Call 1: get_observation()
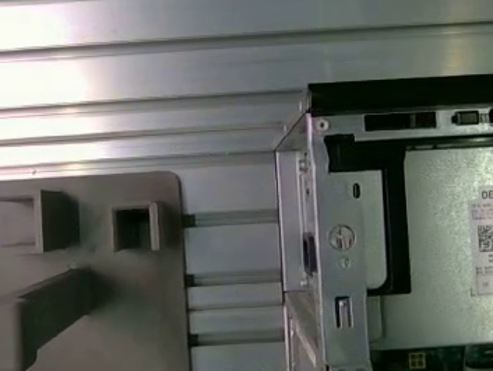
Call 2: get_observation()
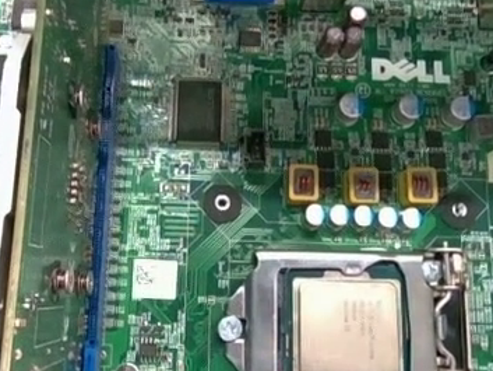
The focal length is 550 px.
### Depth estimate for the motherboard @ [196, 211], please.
Approx. 17.0 centimeters.

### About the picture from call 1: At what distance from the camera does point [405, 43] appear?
Approx. 38.1 centimeters.

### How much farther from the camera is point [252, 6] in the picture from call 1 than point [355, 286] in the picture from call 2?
21.5 centimeters.

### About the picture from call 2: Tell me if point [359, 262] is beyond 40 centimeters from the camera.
No.

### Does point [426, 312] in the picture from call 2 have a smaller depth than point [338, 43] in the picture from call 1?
Yes.

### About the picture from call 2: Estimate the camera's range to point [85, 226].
Approx. 14.3 centimeters.

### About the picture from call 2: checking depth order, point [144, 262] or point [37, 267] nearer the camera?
Point [37, 267].

